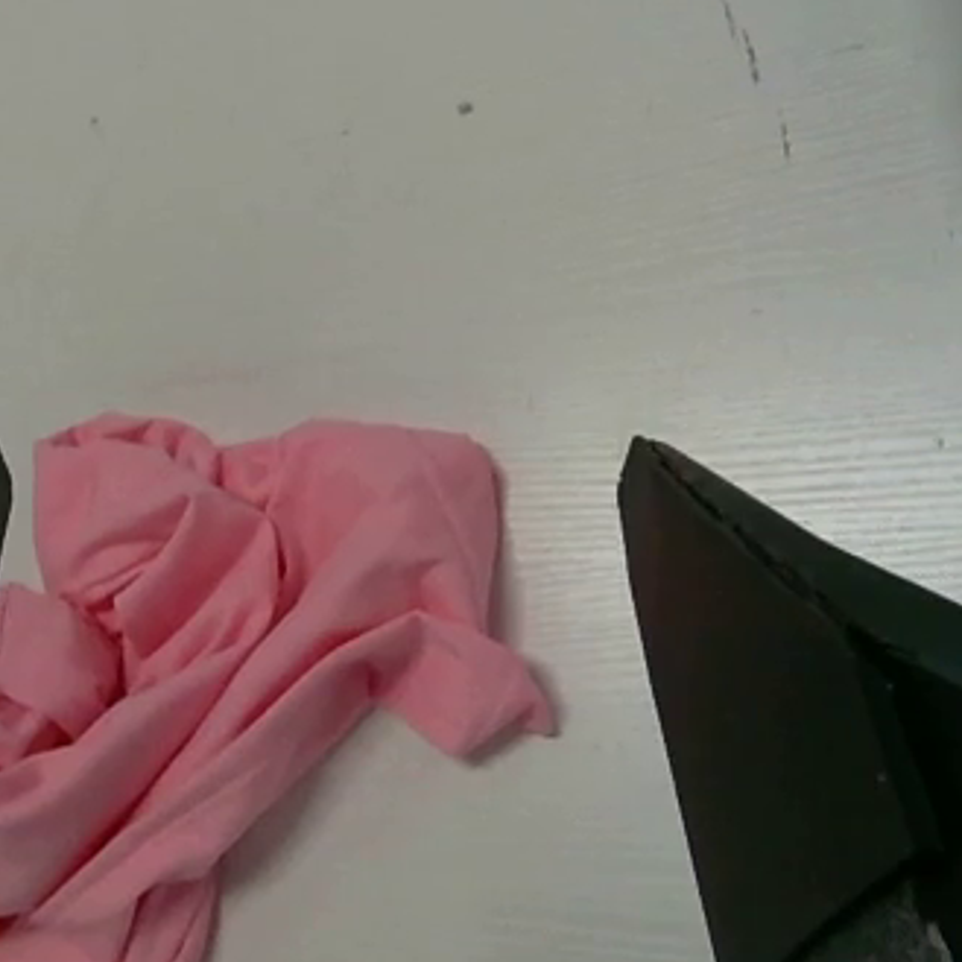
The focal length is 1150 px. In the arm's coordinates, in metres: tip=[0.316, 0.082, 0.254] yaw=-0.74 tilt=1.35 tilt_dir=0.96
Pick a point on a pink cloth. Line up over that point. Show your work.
Pink cloth: pixel (252, 592)
Going straight down, the gripper lands at: (743, 685)
Gap right in the picture: about -0.158 m
Gap up in the picture: about 0.038 m
Picture right, in the arm's axes = (cos(yaw), sin(yaw)) = (cos(-0.74), sin(-0.74)) = (0.738, -0.674)
Picture up, in the arm's axes = (-sin(yaw), cos(yaw)) = (0.674, 0.738)
Move = gap right * picture right + gap up * picture up = -0.158 * (0.738, -0.674) + 0.038 * (0.674, 0.738) = (-0.091, 0.135) m
Target = tip + move = (0.316, 0.082) + (-0.091, 0.135) = (0.225, 0.217) m
Length of the move = sqrt((-0.091)^2 + 0.135^2) = 0.163 m
Lined up before the move (within 0.02 m)? 0.163 >= 0.02, so no
